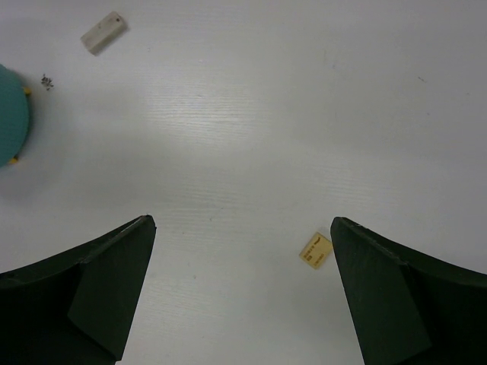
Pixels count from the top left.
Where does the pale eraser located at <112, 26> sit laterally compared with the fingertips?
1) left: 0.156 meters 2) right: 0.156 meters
1
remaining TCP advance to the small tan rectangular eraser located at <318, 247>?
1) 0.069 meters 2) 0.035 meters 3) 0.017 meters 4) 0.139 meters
1
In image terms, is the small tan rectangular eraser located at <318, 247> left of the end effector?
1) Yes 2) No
2
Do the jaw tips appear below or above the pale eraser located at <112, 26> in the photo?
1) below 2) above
1
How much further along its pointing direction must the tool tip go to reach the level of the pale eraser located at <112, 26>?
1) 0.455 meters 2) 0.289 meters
2
